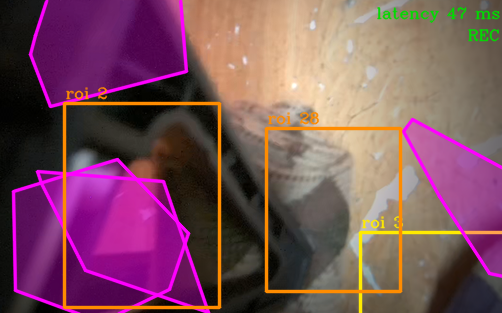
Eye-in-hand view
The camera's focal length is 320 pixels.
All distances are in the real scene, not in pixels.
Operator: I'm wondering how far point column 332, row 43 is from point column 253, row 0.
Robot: 3.7 cm
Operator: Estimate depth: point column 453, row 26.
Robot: 9.7 cm
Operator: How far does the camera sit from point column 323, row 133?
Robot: 11.3 cm
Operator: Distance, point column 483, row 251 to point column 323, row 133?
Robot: 5.7 cm
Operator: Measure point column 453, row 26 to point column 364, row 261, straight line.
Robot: 7.4 cm
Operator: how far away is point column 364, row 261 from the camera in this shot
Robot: 10.7 cm
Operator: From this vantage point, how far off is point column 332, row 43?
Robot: 11.2 cm
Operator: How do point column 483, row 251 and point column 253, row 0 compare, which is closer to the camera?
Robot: point column 483, row 251
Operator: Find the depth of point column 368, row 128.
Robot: 10.7 cm
